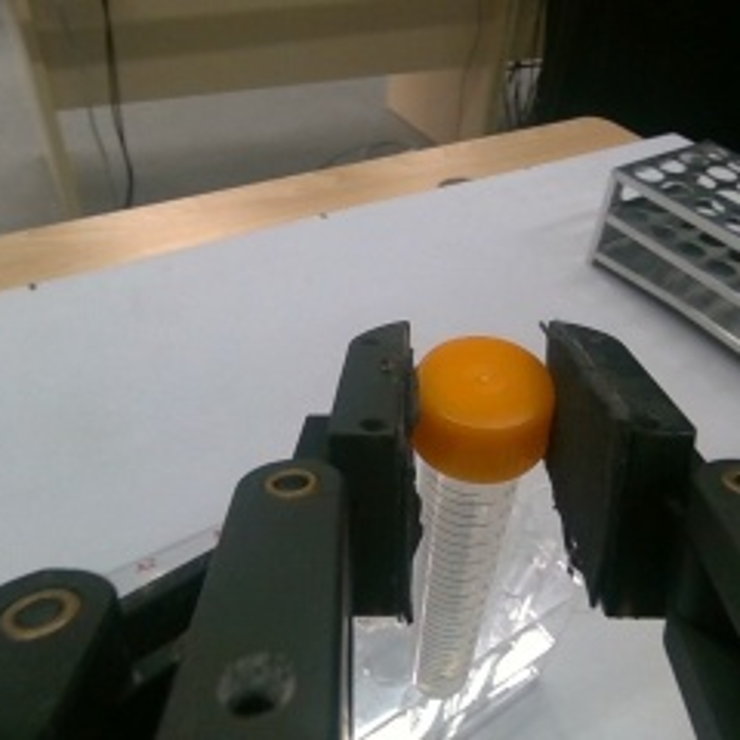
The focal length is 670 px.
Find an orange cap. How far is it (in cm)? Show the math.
Location: (485, 380)
Edges: (480, 482), (488, 338)
Apparent size = sqrt((488 - 480)^2 + (482 - 338)^2) = 144 px
Actual size ≈ 2.2 cm
Distance from the camera = focal length * actual size / apparent size = 670 * 2.2 / 144 = 10.2 cm
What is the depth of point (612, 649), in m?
0.267
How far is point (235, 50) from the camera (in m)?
1.454
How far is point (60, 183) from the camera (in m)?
1.526
